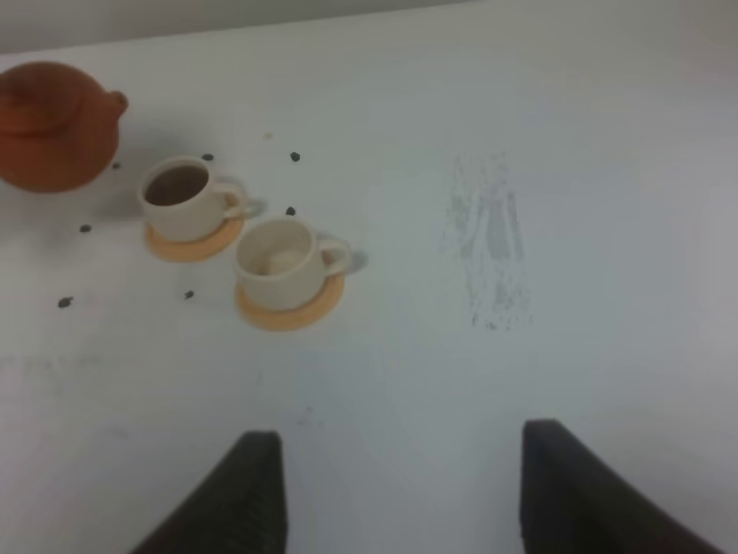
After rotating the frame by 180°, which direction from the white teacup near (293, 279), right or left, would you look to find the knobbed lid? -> Right
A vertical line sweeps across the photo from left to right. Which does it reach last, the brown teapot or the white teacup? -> The white teacup
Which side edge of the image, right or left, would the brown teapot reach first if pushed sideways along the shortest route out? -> Left
